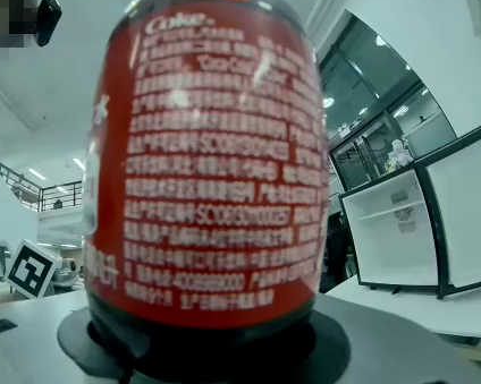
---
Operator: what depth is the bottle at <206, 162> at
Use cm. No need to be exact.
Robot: about 4 cm
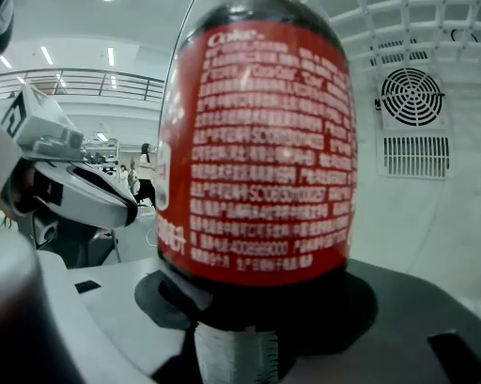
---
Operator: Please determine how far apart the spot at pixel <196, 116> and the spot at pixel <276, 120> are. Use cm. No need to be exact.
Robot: about 4 cm
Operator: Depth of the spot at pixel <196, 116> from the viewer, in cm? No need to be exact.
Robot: about 7 cm
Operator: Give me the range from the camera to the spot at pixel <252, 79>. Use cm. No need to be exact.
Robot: about 6 cm
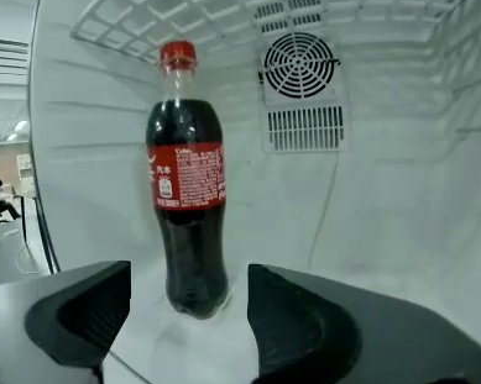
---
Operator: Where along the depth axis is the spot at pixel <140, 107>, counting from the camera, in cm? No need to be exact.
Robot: about 18 cm
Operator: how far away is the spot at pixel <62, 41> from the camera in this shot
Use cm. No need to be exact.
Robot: about 9 cm
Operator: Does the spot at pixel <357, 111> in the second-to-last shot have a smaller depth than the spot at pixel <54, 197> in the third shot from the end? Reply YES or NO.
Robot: YES
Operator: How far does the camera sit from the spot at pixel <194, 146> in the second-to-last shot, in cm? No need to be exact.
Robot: about 7 cm
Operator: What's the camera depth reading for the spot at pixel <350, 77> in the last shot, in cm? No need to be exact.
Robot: about 19 cm
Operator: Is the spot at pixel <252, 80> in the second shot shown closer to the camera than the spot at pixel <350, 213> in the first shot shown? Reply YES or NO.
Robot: YES
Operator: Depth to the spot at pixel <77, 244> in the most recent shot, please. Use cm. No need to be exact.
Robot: about 13 cm
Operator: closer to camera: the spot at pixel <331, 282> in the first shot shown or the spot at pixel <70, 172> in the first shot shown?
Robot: the spot at pixel <331, 282> in the first shot shown
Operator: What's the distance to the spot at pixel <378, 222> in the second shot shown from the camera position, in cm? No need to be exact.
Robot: about 14 cm
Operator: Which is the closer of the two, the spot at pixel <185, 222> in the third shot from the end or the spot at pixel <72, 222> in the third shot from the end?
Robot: the spot at pixel <185, 222> in the third shot from the end
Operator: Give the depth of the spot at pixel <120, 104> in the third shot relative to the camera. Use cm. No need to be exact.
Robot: about 16 cm
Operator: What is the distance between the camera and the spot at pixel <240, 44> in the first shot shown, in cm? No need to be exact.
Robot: about 5 cm
